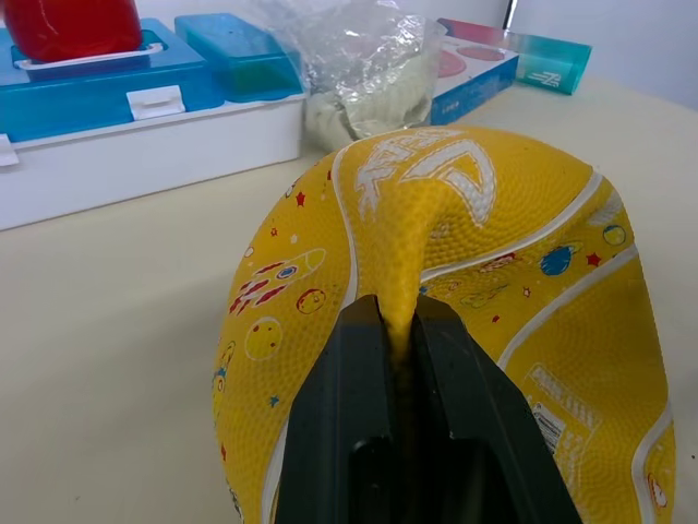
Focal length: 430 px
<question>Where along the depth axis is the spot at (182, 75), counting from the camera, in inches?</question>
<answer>12.8 inches</answer>
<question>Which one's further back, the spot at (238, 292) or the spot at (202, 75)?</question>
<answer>the spot at (202, 75)</answer>
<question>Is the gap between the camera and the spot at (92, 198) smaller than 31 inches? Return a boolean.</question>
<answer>true</answer>
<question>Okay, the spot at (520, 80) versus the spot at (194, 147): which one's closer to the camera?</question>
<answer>the spot at (194, 147)</answer>
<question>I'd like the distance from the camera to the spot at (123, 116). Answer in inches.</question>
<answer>12.2 inches</answer>
